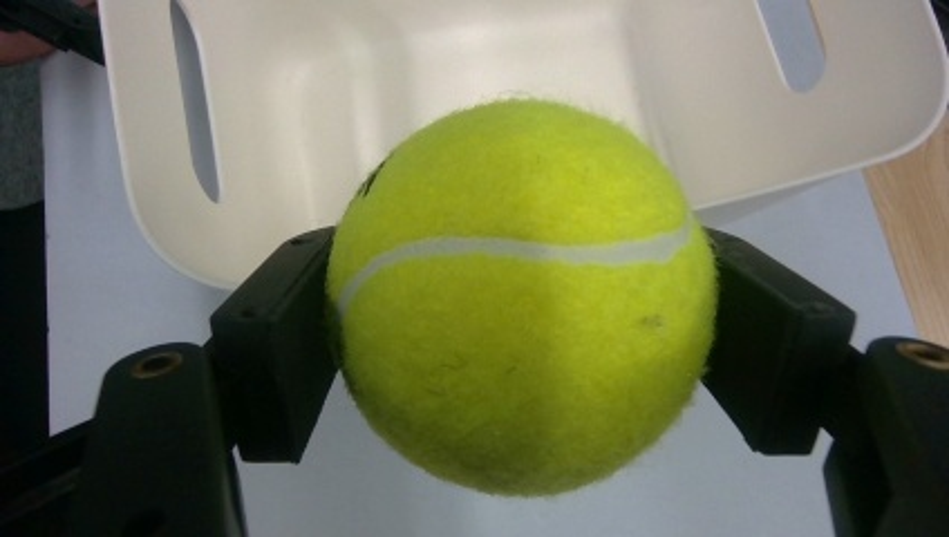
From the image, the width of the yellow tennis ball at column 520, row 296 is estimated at 2.4 in.
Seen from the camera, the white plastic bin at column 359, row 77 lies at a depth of 11.8 in.
